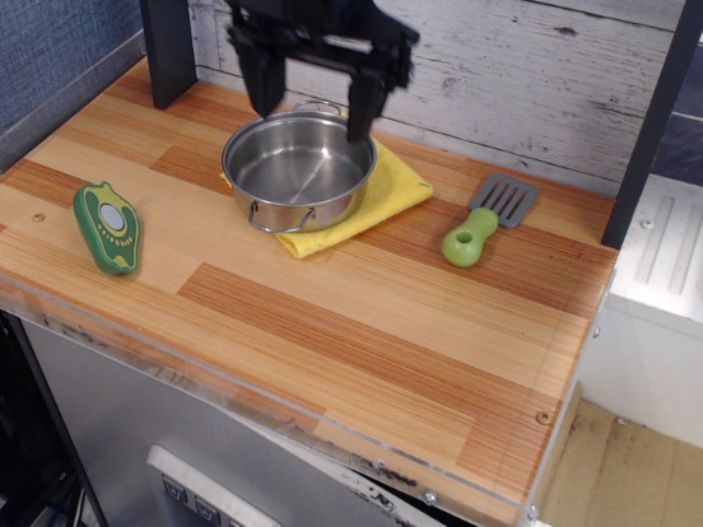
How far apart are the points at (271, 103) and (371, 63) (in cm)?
7.4
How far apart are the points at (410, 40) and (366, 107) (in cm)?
4.2
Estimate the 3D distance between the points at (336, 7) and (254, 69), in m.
0.064
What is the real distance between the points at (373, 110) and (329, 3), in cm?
5.9
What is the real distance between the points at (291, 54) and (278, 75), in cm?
2.8
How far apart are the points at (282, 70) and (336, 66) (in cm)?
4.7
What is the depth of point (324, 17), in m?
0.366
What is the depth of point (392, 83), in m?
0.385
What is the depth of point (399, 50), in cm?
37.2
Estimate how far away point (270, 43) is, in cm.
40.2
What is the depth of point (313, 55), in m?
0.395
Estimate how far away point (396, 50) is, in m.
0.385
